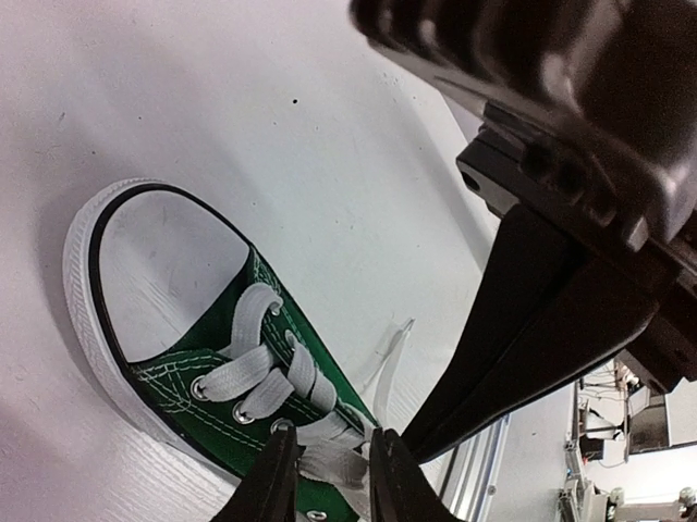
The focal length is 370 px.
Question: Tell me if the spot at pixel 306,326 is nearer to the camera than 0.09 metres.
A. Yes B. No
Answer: B

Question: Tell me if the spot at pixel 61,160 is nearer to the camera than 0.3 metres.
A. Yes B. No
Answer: A

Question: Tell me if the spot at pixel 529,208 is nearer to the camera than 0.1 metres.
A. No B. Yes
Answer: B

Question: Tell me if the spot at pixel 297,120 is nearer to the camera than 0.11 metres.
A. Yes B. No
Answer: B

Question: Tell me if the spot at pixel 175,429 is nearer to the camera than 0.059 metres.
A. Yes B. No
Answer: B

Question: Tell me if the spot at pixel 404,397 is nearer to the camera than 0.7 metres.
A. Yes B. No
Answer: A

